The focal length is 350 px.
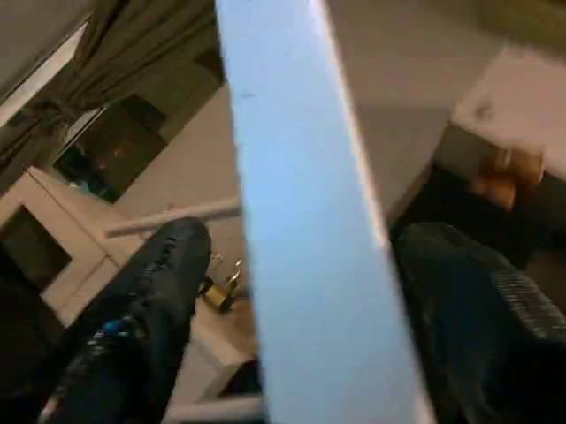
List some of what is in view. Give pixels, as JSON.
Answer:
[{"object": "white bar", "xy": [301, 221]}]

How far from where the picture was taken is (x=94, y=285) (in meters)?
0.674
